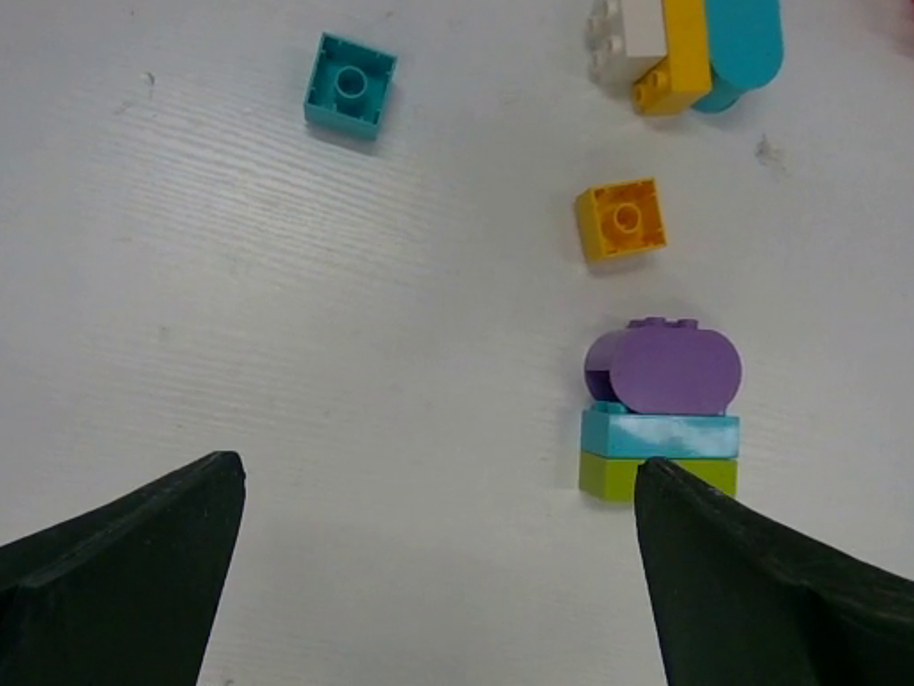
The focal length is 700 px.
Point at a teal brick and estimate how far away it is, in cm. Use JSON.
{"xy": [351, 84], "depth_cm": 28.9}
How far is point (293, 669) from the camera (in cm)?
30.6
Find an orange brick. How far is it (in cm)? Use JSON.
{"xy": [622, 221], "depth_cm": 32.0}
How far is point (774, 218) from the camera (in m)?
0.345
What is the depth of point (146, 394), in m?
0.291
